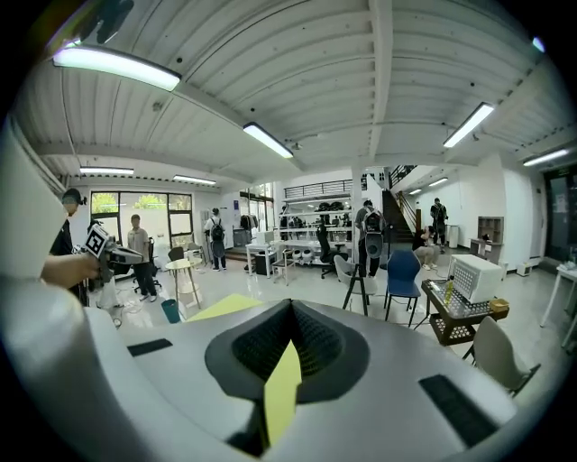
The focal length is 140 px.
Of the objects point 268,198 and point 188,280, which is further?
point 268,198

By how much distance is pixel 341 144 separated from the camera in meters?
3.083

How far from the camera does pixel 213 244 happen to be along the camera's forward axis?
394.1cm

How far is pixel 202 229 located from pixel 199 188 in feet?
6.151

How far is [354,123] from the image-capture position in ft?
7.162

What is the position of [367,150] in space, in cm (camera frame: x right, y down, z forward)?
(216.7, -237.0, 325.8)

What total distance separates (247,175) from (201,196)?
8.209 feet

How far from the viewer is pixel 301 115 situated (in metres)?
2.025

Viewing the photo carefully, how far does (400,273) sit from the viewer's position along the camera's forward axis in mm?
1722

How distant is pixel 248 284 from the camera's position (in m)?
3.145

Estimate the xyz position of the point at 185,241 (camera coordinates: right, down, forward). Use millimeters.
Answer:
(-4772, 350, 5302)

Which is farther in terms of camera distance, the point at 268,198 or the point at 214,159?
the point at 268,198

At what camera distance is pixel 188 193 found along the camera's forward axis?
16.768 feet

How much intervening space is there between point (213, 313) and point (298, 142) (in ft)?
11.824

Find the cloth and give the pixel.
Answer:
[281,387]

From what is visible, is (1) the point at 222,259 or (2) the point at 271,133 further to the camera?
(1) the point at 222,259

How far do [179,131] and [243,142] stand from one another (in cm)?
140.5

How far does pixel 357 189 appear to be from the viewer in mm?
3770
